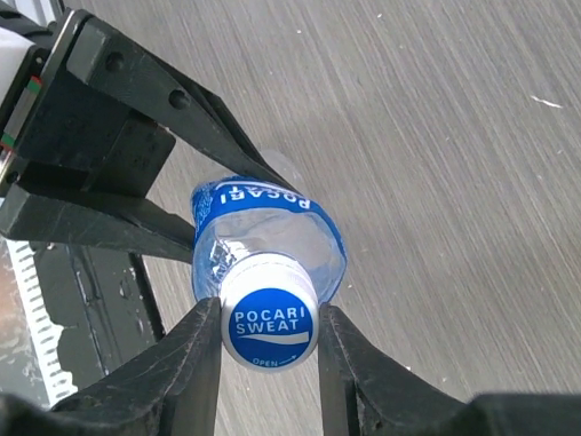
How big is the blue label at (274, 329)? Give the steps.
Real size: about 2.3 cm
Opposite edges: (234, 310), (307, 346)
Size in pixels = sqrt((307 - 234)^2 + (346 - 310)^2) = 81 px
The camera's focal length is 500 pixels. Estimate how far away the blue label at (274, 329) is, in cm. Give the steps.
Depth = focal length * real size / size in pixels = 500 * 2.3 / 81 = 14.2 cm
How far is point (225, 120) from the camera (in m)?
0.27
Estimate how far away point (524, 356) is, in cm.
37.7
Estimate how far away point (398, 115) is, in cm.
42.3
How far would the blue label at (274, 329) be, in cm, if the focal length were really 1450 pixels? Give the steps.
Depth = focal length * real size / size in pixels = 1450 * 2.3 / 81 = 41.2 cm
